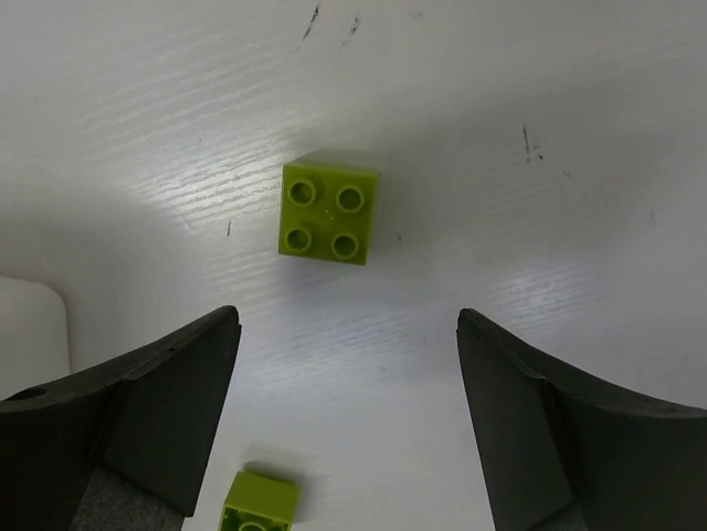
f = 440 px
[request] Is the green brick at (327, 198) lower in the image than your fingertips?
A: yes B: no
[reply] B
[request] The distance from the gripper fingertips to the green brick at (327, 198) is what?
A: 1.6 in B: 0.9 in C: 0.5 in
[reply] A
